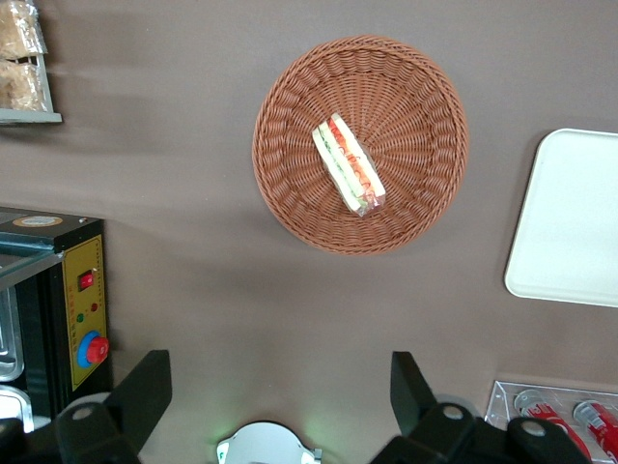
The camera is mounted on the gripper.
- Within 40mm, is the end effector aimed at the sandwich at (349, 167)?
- Nope
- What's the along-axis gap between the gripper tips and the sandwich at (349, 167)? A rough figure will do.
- 34cm in the pointing direction.
